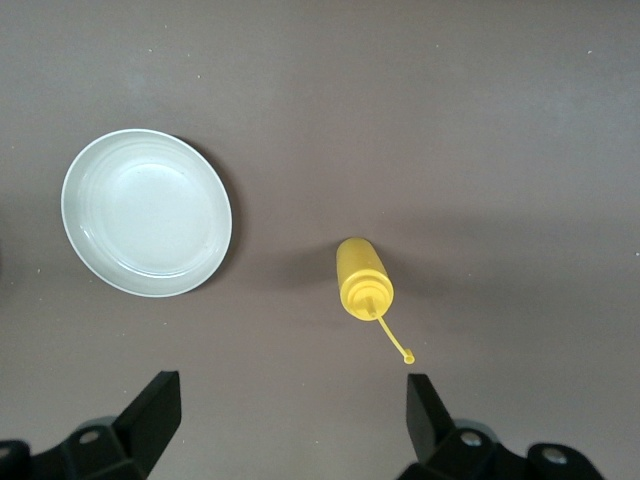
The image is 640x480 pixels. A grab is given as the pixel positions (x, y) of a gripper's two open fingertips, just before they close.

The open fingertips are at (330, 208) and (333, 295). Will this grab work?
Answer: No

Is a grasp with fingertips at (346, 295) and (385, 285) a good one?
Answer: No

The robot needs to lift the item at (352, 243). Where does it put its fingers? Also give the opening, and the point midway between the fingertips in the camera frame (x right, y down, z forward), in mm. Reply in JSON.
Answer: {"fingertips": [[328, 297], [402, 279]], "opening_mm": 68, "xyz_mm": [38, 42, 346]}

